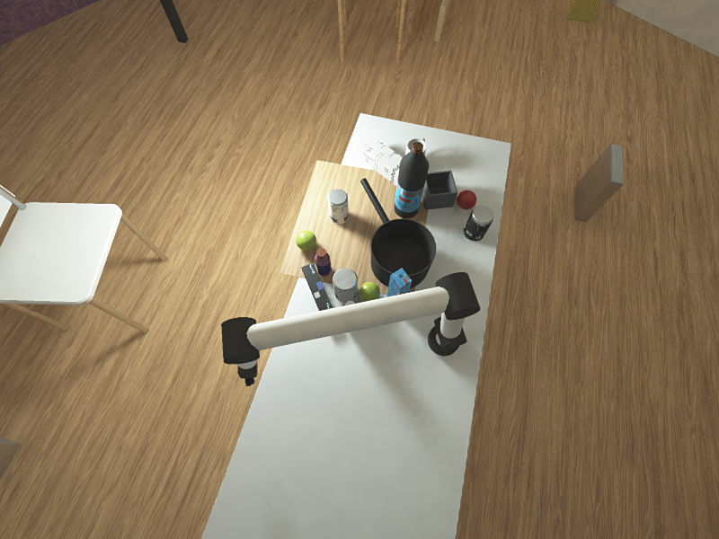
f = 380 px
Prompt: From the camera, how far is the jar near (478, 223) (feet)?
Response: 4.0 feet.

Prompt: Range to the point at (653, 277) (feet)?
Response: 6.4 feet.

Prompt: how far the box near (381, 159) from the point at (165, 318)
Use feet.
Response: 4.2 feet.

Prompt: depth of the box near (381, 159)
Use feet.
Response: 4.5 feet.

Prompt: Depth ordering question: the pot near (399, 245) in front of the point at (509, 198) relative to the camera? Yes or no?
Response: Yes.

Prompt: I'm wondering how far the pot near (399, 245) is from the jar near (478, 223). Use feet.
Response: 0.9 feet.

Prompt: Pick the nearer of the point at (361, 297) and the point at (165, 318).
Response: The point at (361, 297).

